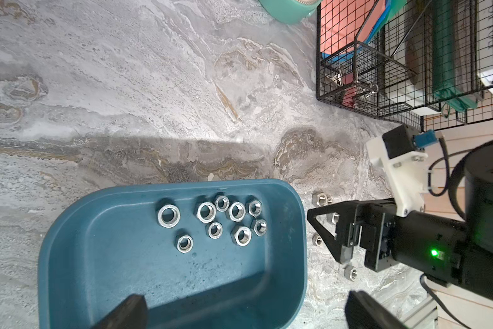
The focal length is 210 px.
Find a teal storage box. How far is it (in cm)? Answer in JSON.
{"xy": [223, 294], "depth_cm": 27.1}
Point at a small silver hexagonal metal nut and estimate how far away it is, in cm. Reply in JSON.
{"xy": [350, 270], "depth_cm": 39.5}
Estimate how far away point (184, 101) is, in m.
0.252
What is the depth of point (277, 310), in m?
0.260
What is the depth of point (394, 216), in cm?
22.7
